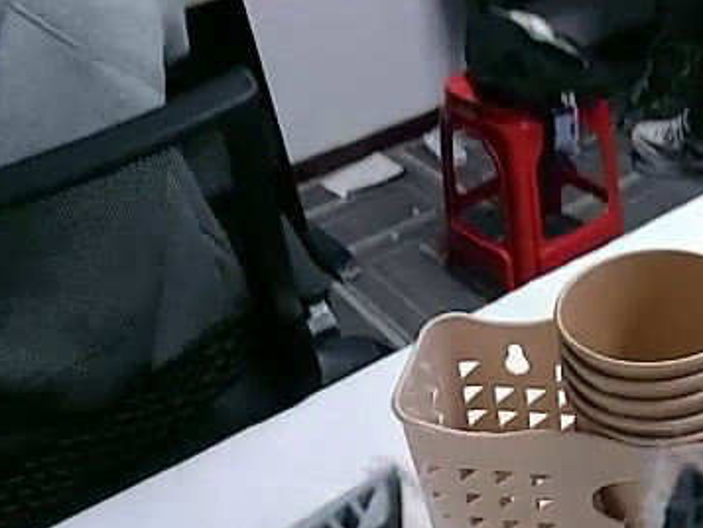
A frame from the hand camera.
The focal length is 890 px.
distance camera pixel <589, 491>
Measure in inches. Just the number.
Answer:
13.2
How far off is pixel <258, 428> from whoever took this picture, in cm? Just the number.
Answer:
56.5
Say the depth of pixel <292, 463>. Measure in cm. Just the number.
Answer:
53.5
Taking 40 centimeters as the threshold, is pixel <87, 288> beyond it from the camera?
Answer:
Yes.
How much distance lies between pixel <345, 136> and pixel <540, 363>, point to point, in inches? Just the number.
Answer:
70.9
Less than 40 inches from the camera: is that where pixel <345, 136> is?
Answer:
No.
